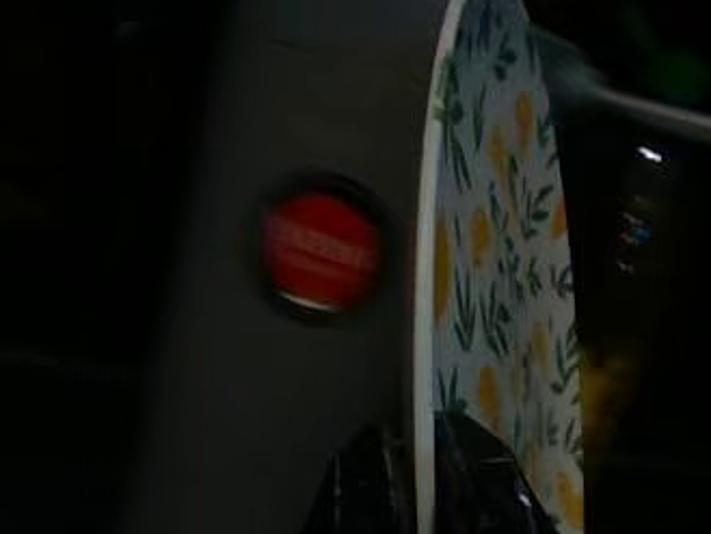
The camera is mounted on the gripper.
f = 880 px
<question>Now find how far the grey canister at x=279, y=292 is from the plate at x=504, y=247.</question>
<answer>9.4 cm</answer>
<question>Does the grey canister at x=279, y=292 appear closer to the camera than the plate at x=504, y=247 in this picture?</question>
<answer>no</answer>
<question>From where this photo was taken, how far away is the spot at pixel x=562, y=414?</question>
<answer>22.8 cm</answer>
